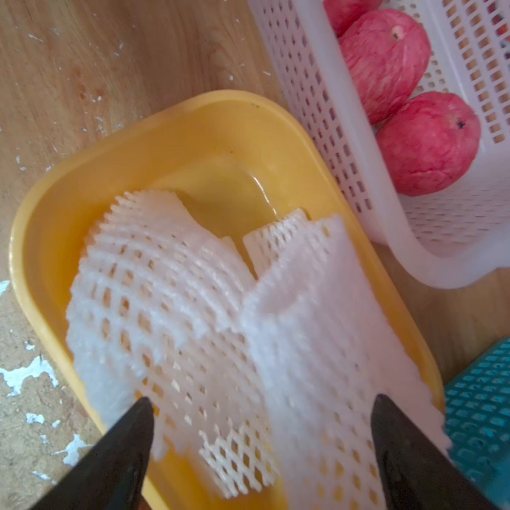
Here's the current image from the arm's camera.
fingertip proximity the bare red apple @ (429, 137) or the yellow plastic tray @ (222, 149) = yellow plastic tray
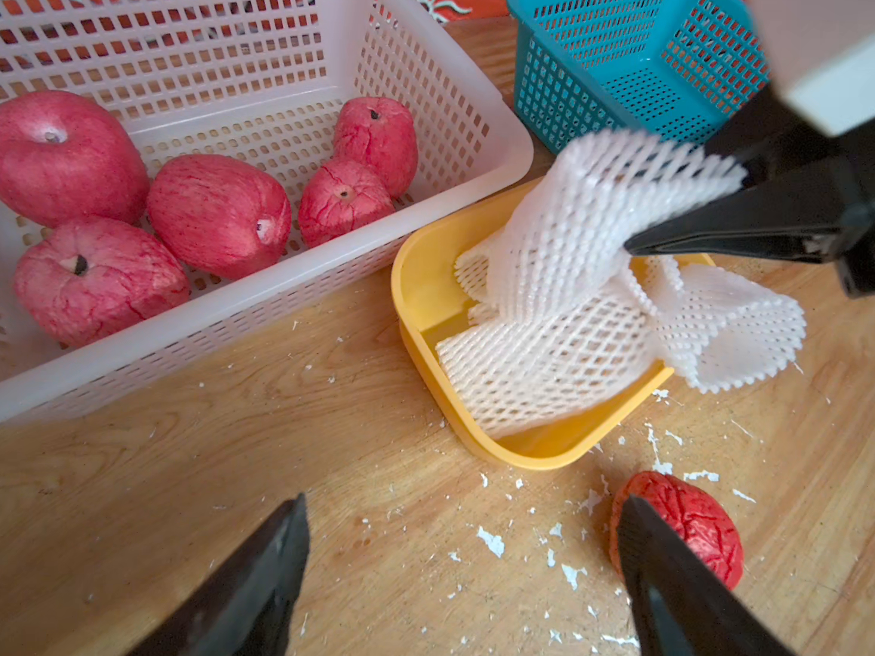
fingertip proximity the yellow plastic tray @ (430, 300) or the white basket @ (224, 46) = yellow plastic tray
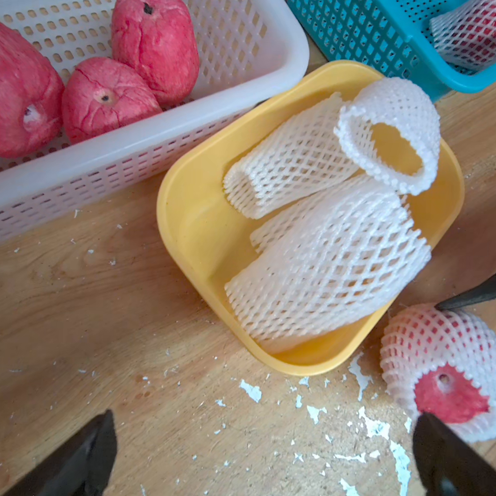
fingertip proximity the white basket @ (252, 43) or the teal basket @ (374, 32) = white basket
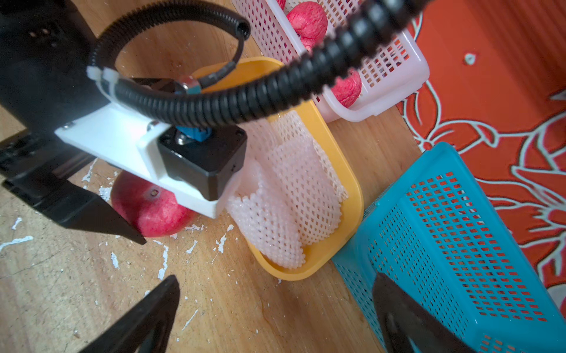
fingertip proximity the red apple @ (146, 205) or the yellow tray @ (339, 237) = red apple
